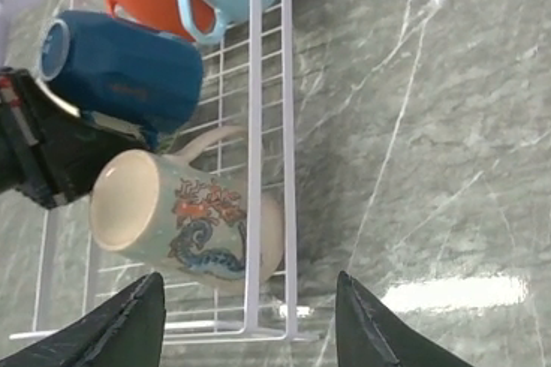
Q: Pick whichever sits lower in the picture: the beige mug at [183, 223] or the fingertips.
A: The fingertips.
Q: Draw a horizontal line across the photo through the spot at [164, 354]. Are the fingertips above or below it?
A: Above.
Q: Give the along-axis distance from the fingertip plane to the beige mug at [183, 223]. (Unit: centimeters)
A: 17.6 cm.
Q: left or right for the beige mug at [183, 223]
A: Left.
